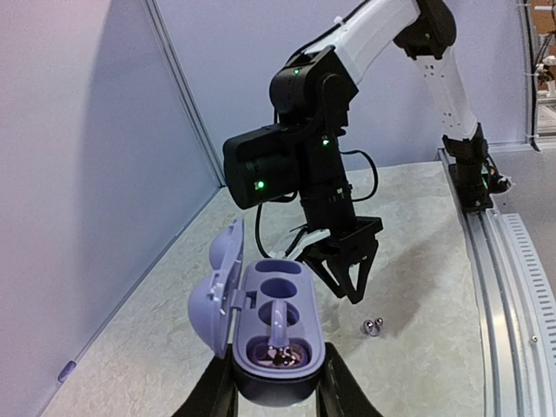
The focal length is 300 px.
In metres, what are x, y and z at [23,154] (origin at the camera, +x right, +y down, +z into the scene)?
(-0.516, -0.102, 0.448)

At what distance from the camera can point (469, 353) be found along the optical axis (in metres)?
0.287

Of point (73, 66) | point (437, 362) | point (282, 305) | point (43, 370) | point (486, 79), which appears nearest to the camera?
point (282, 305)

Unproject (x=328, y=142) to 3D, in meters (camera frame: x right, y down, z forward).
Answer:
(0.054, -0.063, 0.295)

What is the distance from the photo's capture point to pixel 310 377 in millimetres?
69

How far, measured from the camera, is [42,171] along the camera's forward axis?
19.20 inches

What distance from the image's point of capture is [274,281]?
0.107 m

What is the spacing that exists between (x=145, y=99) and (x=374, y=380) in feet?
2.818

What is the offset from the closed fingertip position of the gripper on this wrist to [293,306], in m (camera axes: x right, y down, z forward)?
(0.005, -0.019, 0.002)

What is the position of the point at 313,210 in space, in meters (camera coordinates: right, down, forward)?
(0.040, 0.007, 0.312)

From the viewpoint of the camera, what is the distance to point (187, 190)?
90.8cm

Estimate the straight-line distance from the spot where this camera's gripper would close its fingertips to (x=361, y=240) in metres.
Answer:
0.233

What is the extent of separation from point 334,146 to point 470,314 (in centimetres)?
30.2

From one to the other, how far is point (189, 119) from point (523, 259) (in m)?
0.979

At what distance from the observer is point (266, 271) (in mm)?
117

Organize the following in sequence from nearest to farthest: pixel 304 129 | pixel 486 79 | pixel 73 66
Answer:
pixel 304 129
pixel 73 66
pixel 486 79

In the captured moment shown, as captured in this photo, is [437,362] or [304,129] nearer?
[304,129]

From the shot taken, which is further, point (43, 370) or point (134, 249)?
point (134, 249)

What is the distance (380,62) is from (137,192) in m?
0.725

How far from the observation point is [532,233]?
0.390 meters

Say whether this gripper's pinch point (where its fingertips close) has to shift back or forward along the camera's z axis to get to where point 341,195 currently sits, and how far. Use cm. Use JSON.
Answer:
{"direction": "forward", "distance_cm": 21.5}

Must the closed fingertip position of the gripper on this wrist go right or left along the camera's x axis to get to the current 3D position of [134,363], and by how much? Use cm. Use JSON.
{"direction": "left", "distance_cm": 25.8}

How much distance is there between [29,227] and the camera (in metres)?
0.453

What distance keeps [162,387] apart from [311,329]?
0.440 meters

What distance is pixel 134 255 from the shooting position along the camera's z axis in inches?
27.47

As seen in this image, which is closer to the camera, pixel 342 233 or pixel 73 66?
pixel 342 233

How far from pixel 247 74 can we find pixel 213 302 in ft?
2.817
